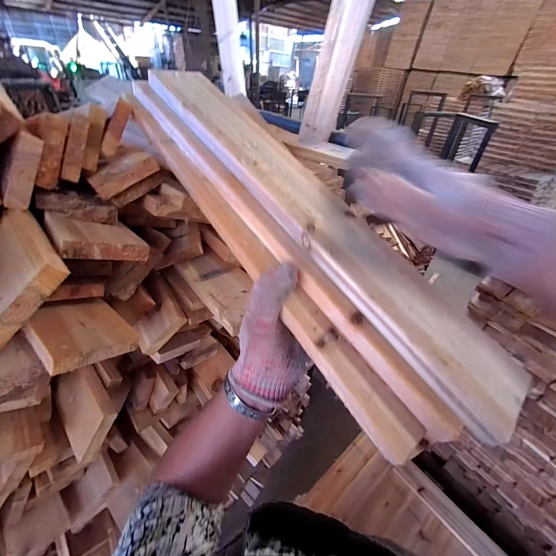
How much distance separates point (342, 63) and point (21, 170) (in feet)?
1.645

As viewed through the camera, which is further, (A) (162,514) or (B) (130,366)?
(B) (130,366)

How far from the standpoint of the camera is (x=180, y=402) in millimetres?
499

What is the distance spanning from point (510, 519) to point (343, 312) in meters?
1.292

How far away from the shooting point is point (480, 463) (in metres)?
0.908

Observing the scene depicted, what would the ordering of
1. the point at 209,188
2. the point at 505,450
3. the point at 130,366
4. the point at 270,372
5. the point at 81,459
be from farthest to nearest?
1. the point at 505,450
2. the point at 130,366
3. the point at 81,459
4. the point at 209,188
5. the point at 270,372

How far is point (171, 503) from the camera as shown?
10.16 inches

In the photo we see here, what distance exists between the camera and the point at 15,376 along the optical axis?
0.737 ft

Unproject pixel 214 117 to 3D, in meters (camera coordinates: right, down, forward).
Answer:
(-0.073, -0.184, 0.299)

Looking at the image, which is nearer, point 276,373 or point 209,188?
point 276,373

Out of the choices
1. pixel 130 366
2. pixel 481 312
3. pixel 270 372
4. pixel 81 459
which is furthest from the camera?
pixel 481 312

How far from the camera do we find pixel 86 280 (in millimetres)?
277

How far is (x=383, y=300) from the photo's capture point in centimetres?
20.3

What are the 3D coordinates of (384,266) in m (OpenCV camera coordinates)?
(0.093, -0.010, 0.229)

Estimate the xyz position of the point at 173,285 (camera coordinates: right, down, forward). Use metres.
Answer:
(-0.161, 0.011, 0.403)

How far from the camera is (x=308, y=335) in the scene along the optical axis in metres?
0.210

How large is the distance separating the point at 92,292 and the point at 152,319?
0.328 ft

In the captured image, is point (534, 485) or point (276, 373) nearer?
point (276, 373)

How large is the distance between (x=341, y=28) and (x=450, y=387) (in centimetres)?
56.9

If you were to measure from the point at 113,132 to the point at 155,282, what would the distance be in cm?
19.8

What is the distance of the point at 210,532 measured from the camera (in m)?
0.257

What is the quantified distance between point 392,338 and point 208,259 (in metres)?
0.284

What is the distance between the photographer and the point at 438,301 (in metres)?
0.222
